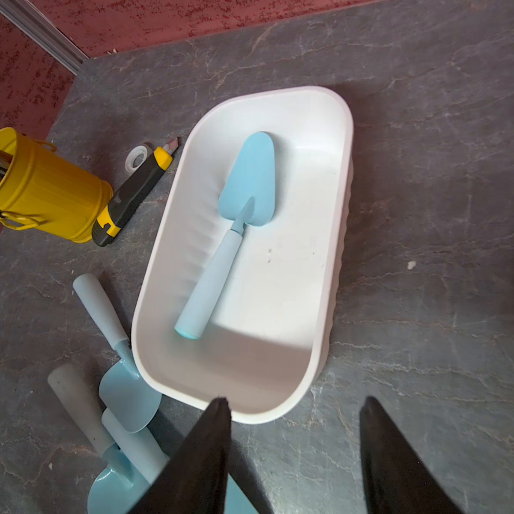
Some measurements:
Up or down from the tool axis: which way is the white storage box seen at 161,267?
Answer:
down
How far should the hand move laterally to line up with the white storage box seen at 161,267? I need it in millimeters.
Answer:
left: 116 millimeters
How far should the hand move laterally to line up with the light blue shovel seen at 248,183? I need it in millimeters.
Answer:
left: 45 millimeters
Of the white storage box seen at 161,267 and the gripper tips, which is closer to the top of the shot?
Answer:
the white storage box seen at 161,267
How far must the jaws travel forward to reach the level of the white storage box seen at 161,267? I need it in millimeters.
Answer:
roughly 159 millimeters
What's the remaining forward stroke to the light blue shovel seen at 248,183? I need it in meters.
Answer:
roughly 0.229 meters
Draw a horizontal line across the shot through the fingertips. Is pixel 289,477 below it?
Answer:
yes
